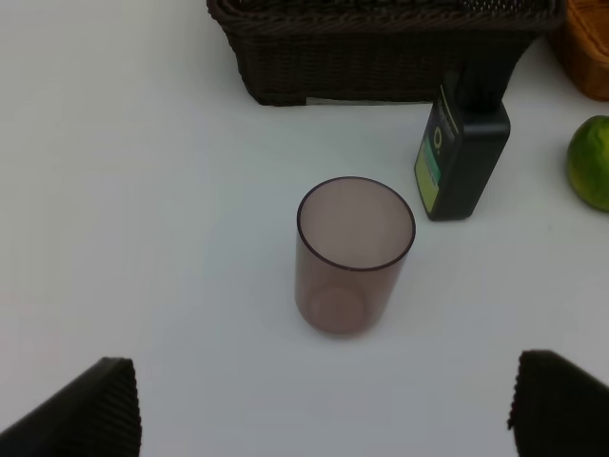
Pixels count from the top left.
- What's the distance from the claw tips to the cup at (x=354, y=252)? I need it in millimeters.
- 280 millimeters
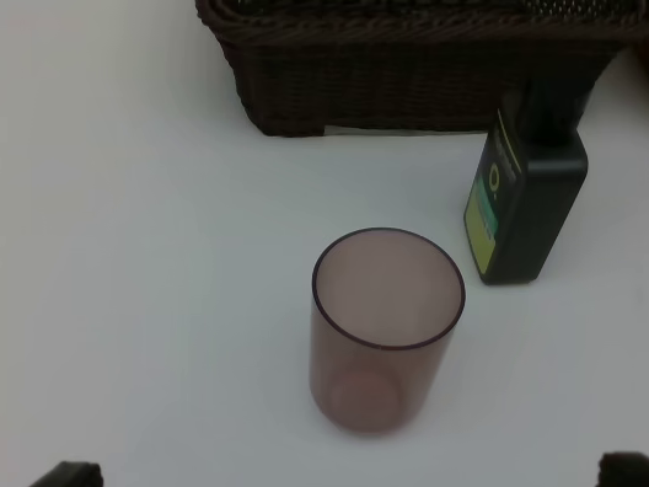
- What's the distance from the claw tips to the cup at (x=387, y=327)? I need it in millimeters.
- 280 millimeters
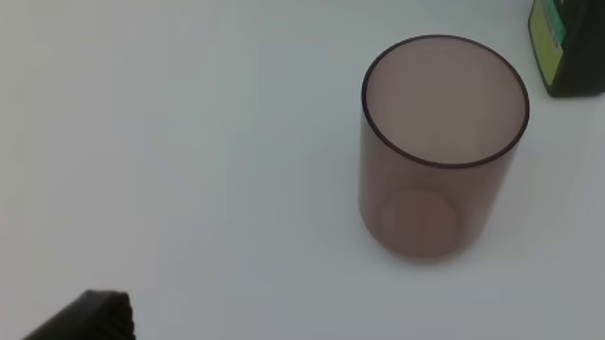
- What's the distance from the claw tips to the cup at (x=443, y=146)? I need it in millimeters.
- 280 millimeters
